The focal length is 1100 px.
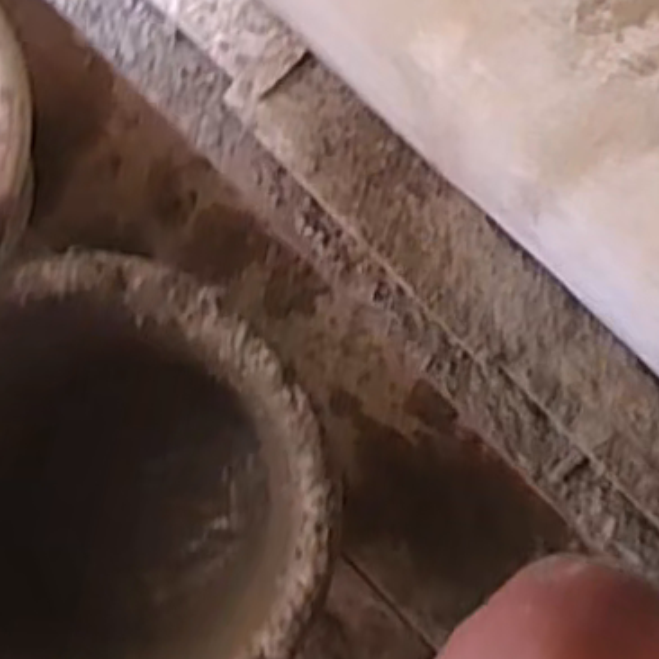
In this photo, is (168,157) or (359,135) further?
(359,135)

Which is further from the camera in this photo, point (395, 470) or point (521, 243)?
point (521, 243)

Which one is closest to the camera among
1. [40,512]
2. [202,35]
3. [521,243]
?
[40,512]

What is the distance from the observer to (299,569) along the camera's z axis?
57.0 centimetres

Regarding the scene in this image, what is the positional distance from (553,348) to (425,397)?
6.182ft

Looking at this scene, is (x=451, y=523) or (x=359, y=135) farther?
(x=359, y=135)

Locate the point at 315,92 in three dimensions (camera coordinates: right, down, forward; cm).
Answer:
(-3.4, -58.9, 269.7)

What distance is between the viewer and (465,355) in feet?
8.79

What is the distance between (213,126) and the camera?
110.71 inches

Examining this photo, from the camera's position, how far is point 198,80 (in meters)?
2.81

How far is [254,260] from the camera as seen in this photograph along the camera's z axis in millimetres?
743

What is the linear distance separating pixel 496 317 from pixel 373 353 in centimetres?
187.2

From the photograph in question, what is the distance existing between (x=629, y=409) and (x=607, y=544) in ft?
1.12

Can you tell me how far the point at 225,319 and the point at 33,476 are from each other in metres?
0.19

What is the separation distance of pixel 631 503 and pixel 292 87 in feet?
4.23

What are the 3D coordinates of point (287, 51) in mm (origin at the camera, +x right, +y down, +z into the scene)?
(-106, -691, 2687)

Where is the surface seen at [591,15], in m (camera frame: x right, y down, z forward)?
(0.230, -0.275, 0.940)

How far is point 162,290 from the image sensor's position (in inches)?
22.95

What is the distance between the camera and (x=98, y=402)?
0.69m

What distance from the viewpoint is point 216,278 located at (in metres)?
0.75

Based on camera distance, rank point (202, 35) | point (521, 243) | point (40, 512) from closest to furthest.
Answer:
point (40, 512) < point (521, 243) < point (202, 35)

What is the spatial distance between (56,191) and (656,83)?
20.36 inches

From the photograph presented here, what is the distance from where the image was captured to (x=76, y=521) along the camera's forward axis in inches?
27.95
